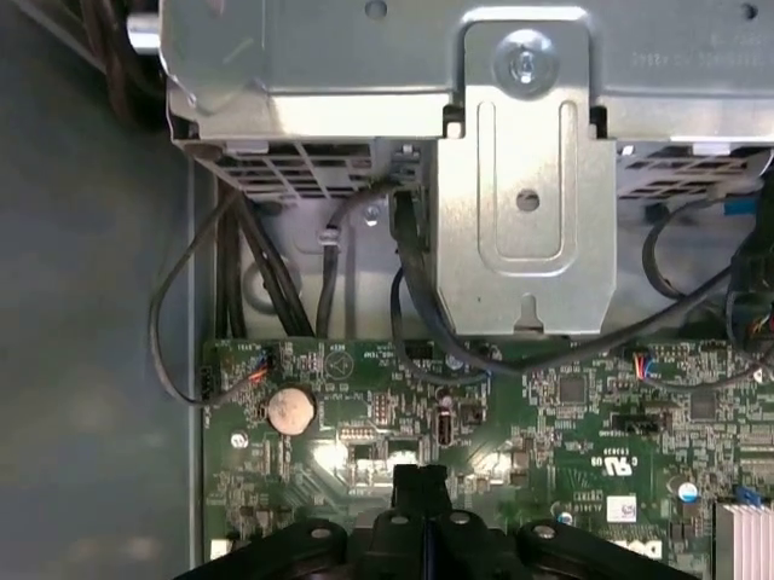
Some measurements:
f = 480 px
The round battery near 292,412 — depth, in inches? Maybe 8.0in.
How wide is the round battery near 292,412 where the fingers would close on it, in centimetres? Looks like 2.0cm.
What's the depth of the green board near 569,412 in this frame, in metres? That's 0.210m.
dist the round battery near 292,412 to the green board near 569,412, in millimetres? It comes to 120mm.
